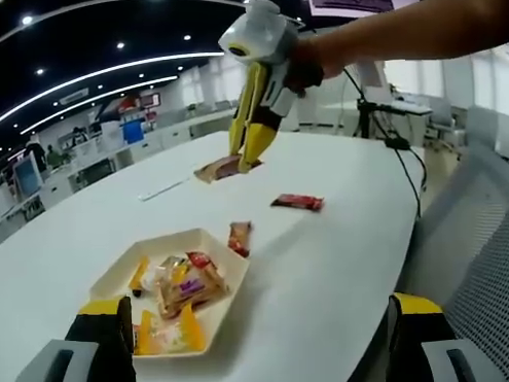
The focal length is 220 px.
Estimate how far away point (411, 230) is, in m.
0.279
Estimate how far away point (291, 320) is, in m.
0.200
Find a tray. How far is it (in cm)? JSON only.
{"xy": [232, 266], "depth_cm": 25.7}
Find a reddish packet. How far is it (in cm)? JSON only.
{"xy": [307, 203], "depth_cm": 37.9}
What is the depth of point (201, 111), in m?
4.259
